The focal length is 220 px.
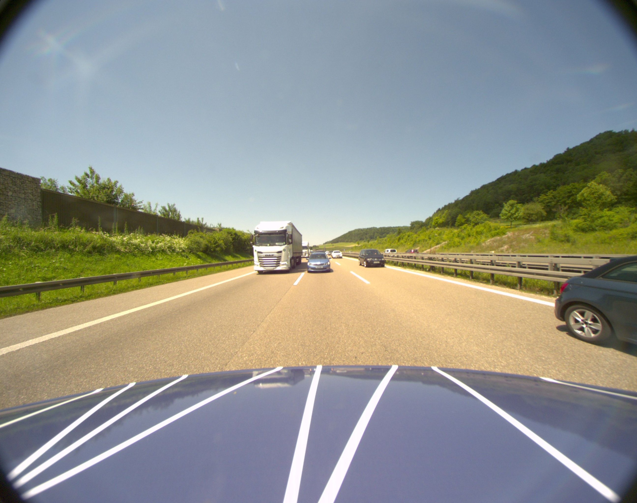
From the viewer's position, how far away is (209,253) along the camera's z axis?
86.5ft

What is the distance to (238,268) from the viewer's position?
22856mm

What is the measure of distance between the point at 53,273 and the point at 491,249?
5159 centimetres

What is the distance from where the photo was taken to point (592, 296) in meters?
3.31

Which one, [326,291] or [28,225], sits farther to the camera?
[28,225]

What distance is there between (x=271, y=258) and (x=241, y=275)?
268 cm

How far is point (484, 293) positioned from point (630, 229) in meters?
30.8

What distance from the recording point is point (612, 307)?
3.11m

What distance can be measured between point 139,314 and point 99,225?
15539 millimetres

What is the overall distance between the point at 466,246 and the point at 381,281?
45869 mm

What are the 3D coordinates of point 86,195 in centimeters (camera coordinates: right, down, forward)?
(-1911, -476, 1834)

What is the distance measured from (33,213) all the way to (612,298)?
22.2m

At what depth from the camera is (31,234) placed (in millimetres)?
11188

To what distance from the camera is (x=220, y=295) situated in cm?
883

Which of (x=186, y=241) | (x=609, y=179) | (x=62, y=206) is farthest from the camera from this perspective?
(x=609, y=179)

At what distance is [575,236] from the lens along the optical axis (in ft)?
97.5

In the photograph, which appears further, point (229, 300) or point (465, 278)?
point (465, 278)

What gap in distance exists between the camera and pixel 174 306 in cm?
729

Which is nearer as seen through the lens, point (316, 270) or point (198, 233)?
point (316, 270)

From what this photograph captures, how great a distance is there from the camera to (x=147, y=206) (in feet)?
89.9

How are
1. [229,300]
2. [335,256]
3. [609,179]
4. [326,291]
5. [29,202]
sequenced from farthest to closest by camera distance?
[609,179]
[335,256]
[29,202]
[326,291]
[229,300]

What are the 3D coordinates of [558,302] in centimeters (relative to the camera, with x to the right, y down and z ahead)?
(394, 80, 368)

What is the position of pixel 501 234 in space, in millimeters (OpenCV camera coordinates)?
(36130, -3809, 44384)
